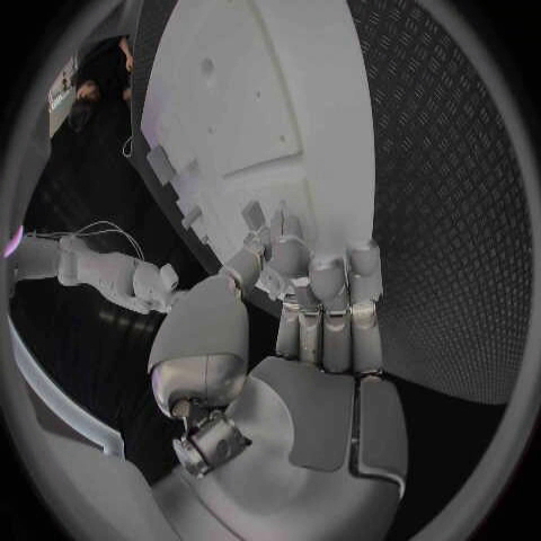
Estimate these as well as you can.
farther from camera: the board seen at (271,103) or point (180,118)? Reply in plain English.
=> In terms of distance to the camera, between the board seen at (271,103) and point (180,118) the larger belongs to point (180,118).
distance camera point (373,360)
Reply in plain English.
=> The depth at point (373,360) is 7.3 cm.
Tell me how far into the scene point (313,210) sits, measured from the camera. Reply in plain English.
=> The distance from the camera to point (313,210) is 12.7 cm.
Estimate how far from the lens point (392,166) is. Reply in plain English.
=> The photo places point (392,166) at a depth of 7.0 cm.
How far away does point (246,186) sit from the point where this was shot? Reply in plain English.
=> The distance between the lens and point (246,186) is 14.7 cm.
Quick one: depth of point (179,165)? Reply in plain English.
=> The camera's distance to point (179,165) comes out to 17.4 cm.
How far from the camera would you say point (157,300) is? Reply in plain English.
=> Point (157,300) lies at roughly 31.7 cm from the camera.
